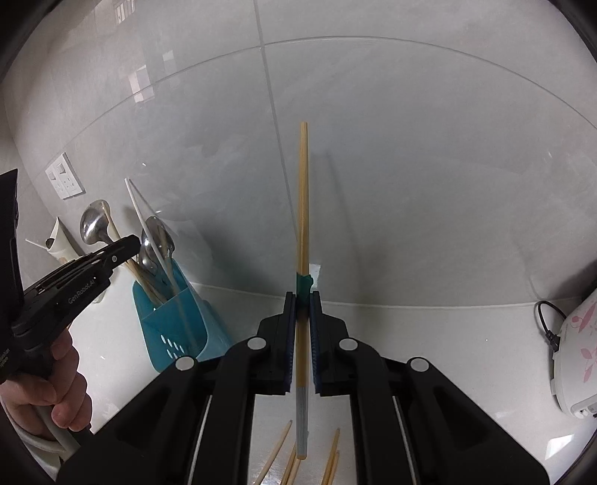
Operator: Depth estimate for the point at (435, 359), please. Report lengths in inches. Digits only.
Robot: 10.5
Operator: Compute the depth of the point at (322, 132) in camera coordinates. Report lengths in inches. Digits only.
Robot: 6.4
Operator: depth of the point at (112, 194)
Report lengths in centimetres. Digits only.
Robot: 25.7
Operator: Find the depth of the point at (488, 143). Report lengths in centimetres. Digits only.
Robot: 12.9
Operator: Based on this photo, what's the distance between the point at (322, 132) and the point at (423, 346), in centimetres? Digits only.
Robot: 31.5
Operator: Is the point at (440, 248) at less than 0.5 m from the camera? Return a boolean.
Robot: True
